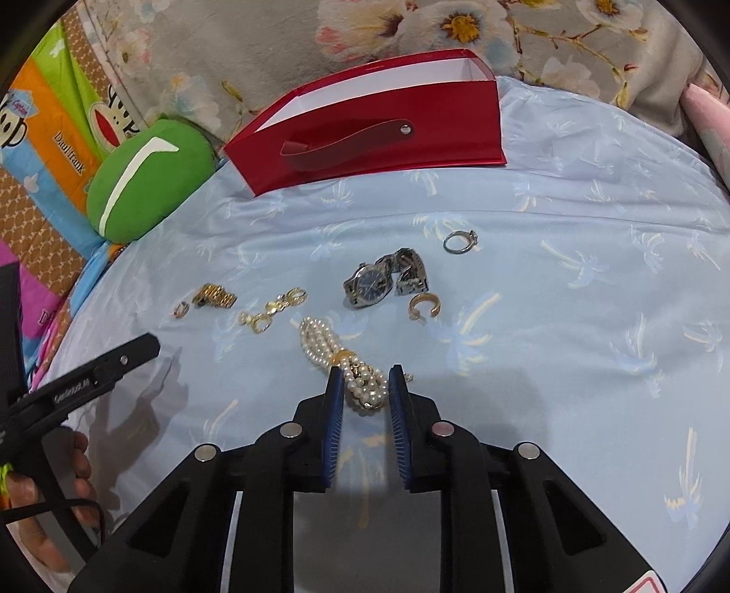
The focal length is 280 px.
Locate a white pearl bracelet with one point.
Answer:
(320, 342)

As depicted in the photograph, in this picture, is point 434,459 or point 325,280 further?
point 325,280

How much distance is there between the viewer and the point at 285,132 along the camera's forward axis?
0.259 metres

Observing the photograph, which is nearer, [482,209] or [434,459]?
[434,459]

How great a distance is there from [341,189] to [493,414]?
0.250 metres

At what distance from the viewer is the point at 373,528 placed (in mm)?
90

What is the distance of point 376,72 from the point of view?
35.6 centimetres

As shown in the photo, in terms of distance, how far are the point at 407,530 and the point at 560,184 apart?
28.6 cm

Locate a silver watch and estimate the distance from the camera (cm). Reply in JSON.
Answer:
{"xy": [379, 278], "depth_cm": 16.8}

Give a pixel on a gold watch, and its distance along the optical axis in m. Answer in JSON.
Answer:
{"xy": [215, 295], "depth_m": 0.209}

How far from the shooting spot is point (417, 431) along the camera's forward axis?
79mm

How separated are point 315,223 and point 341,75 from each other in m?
0.346

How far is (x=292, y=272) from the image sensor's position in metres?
0.213

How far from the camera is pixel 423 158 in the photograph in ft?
0.866

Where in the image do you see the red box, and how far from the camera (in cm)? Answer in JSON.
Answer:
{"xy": [365, 151], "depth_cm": 25.4}

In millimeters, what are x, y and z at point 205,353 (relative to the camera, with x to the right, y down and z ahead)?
(-118, 34, 181)

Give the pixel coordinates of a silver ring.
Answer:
(460, 241)

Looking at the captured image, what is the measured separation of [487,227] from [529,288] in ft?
0.198

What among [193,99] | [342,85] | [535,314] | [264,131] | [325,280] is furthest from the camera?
[193,99]

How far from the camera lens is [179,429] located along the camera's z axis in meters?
0.143

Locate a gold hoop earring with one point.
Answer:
(424, 307)

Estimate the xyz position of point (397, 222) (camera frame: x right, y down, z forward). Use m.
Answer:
(0.023, -0.063, 0.206)

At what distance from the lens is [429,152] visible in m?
0.256
